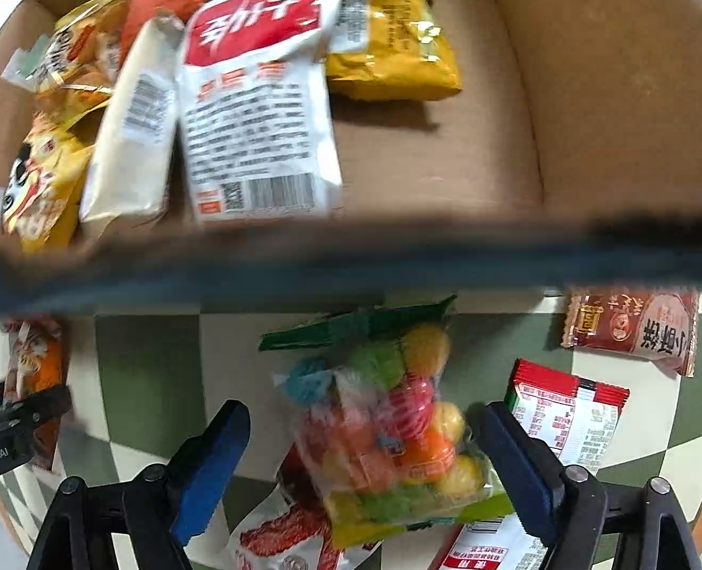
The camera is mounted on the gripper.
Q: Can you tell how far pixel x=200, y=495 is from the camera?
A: 6.6 cm.
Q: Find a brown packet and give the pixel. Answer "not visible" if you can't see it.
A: x=633, y=326
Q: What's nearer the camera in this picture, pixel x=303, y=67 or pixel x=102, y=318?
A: Pixel x=303, y=67.
